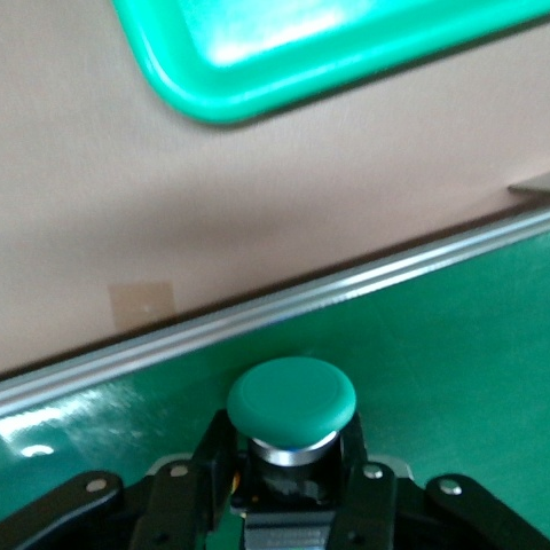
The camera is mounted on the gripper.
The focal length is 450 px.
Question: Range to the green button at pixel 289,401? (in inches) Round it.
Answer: about 5 in

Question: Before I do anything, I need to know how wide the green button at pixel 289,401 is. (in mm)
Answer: about 39 mm

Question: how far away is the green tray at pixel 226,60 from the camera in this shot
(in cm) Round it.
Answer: about 19 cm

